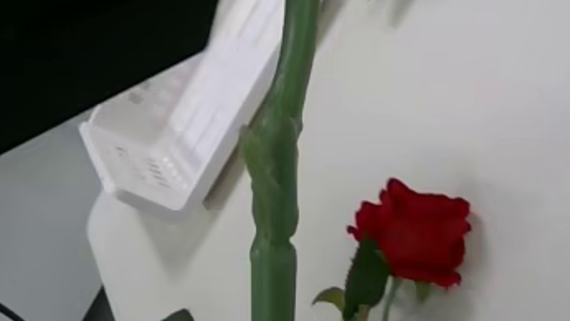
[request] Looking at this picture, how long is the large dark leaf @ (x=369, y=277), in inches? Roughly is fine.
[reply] 2 inches
